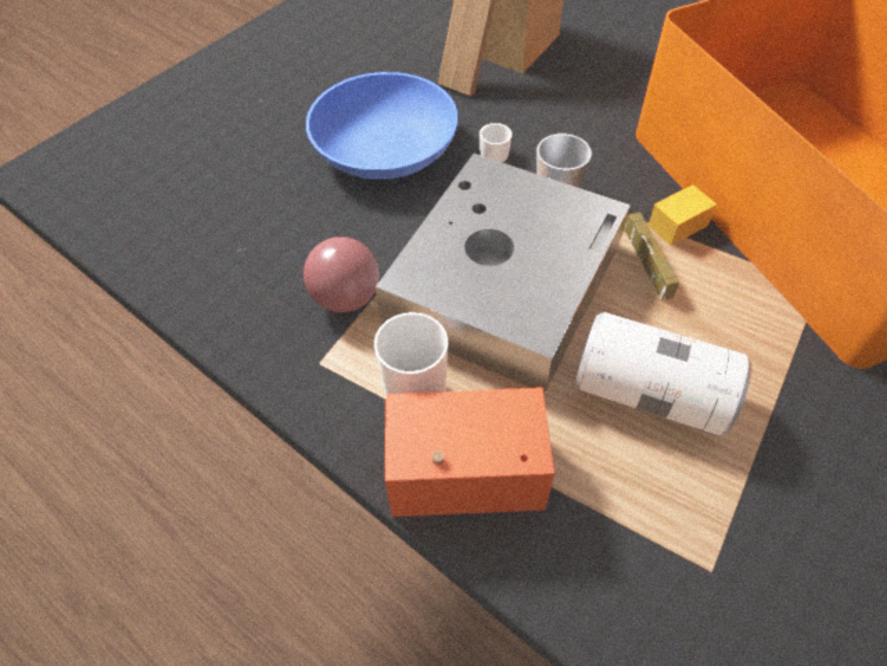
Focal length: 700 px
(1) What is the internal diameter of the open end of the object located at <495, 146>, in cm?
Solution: 3.1
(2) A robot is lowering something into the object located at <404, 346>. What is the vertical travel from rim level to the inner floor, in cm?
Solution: 7.3
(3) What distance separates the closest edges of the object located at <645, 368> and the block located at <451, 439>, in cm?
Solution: 4.2
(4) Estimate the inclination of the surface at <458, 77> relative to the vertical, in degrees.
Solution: 24
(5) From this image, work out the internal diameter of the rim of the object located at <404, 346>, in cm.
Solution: 5.2
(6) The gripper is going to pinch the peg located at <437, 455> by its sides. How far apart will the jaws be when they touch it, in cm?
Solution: 0.8
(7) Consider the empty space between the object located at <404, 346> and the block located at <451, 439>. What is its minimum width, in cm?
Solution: 0.8
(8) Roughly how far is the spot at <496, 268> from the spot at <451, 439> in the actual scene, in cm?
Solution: 17.3
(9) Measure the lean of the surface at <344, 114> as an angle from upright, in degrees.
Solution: 49
